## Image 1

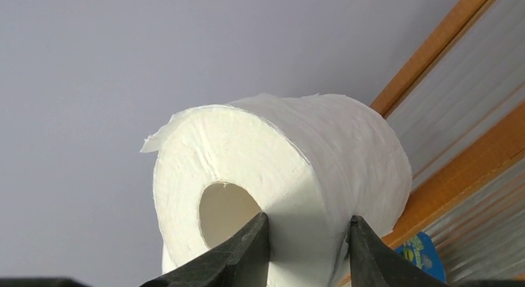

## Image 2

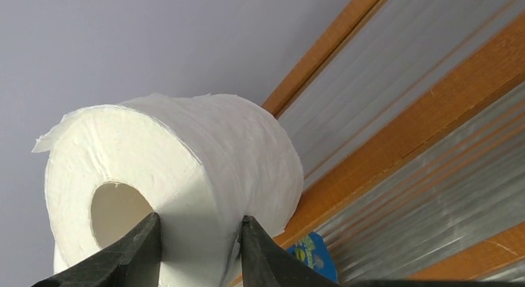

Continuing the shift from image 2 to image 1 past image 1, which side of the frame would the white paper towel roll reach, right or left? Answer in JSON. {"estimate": "right"}
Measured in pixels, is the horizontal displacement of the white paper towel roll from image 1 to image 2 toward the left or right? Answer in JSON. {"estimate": "left"}
